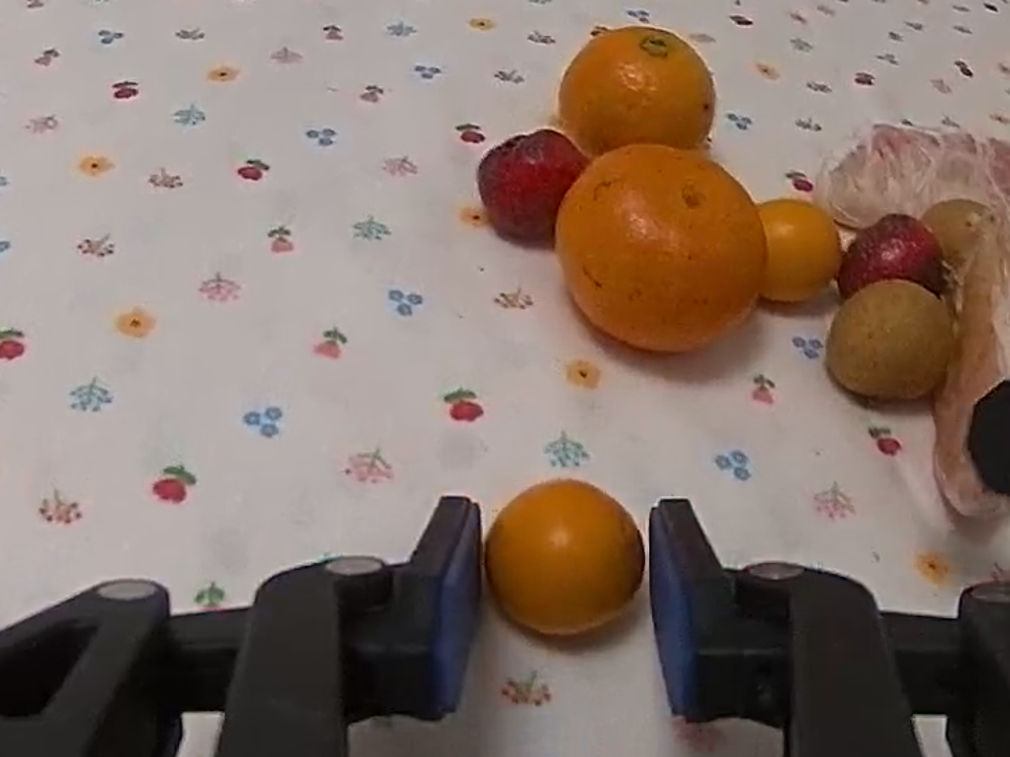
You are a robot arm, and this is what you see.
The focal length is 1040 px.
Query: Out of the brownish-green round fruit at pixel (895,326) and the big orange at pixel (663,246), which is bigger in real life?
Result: The big orange
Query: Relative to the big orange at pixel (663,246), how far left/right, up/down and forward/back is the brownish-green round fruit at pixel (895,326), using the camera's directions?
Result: 5.0 centimeters right / 1.6 centimeters down / 1.3 centimeters forward
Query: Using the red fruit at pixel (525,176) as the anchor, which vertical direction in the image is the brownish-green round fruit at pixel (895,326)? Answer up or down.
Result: Down
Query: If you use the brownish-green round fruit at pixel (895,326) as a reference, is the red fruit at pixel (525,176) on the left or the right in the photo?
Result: Left
